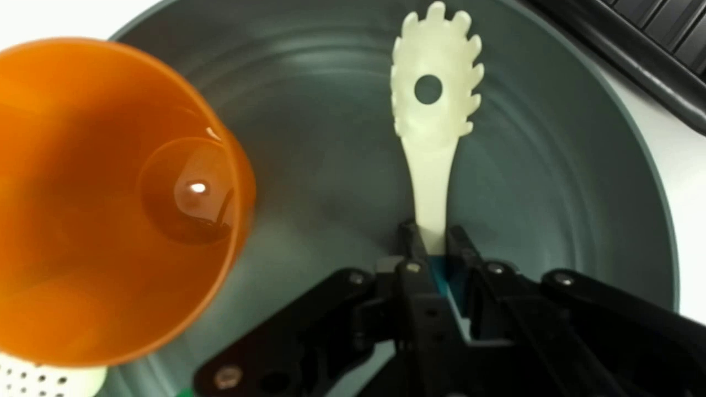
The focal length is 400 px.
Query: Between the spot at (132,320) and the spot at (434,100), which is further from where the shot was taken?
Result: the spot at (434,100)
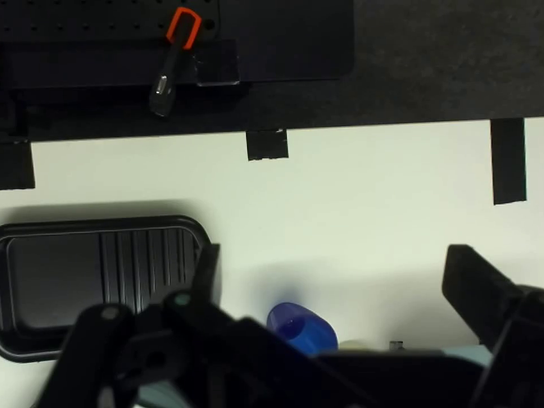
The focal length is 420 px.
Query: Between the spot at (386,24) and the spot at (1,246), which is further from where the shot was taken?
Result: the spot at (386,24)
